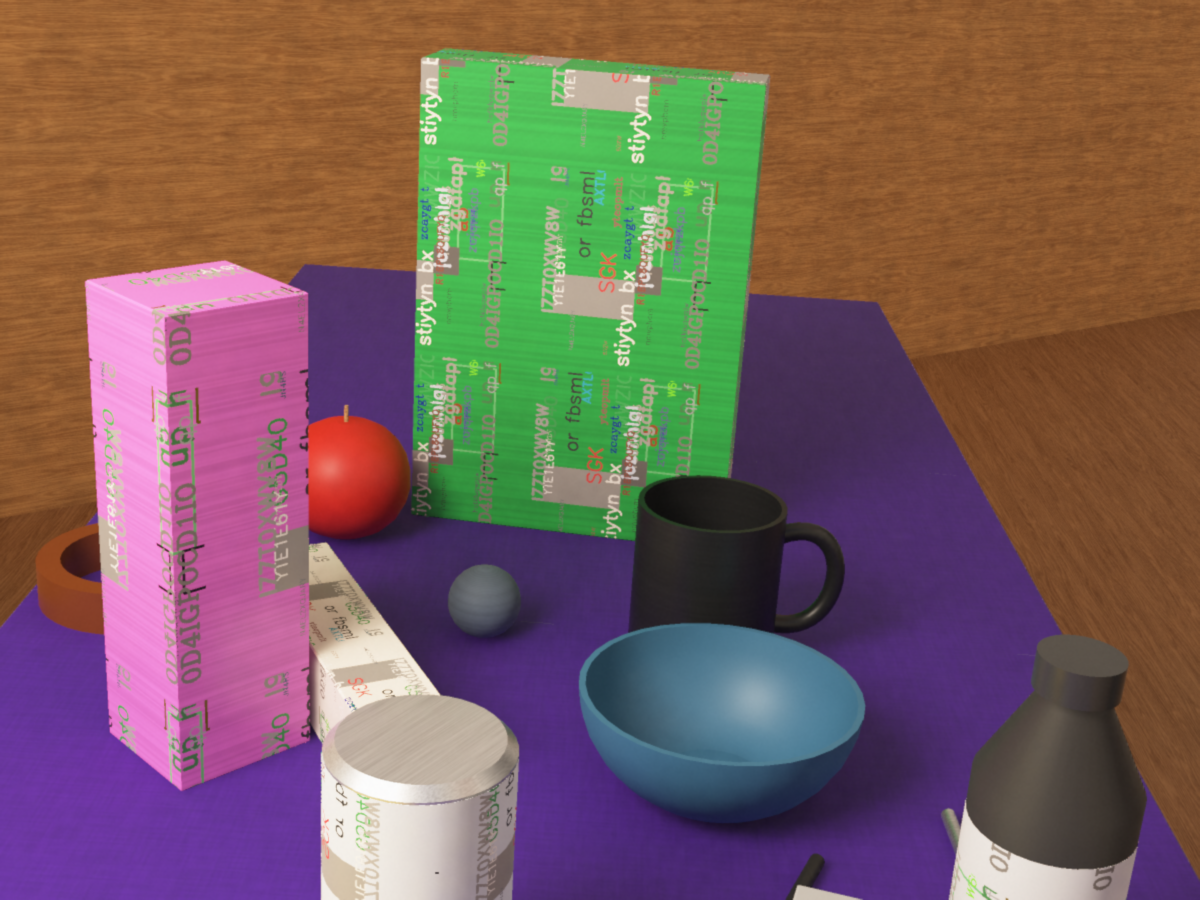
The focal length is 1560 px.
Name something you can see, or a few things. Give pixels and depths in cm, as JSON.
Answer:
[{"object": "ball", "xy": [484, 601], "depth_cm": 83.3}, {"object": "bowl", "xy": [719, 718], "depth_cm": 76.7}]

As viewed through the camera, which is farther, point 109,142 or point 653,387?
point 109,142

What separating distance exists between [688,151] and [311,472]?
29.1 cm

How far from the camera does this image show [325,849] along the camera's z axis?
52.3 centimetres

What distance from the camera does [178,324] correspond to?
0.627 metres

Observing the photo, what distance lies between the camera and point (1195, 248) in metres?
5.058

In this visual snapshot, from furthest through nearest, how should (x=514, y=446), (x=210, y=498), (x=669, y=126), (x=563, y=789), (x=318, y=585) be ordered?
(x=514, y=446)
(x=669, y=126)
(x=318, y=585)
(x=563, y=789)
(x=210, y=498)

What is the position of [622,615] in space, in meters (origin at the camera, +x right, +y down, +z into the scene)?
(0.013, 0.095, 0.891)

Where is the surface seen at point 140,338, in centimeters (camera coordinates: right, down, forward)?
(-18.8, -4.6, 63.9)

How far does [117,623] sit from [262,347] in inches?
6.03

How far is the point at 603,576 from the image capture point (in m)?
0.939

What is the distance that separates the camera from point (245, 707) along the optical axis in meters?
0.710

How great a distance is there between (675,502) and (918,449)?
1.293 ft

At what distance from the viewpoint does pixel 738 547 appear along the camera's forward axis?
78.2cm

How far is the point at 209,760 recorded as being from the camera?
2.311 feet

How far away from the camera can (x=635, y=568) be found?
81.9cm

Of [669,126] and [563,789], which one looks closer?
[563,789]

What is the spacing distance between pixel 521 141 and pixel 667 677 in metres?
0.336
